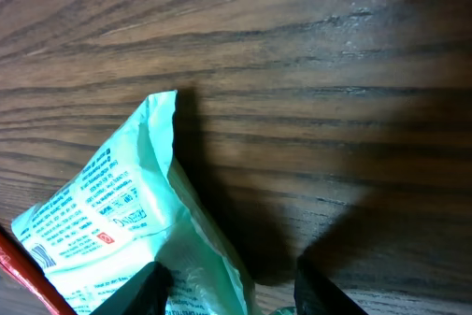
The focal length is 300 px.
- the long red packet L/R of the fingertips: left
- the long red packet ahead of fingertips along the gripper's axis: 8.4 centimeters
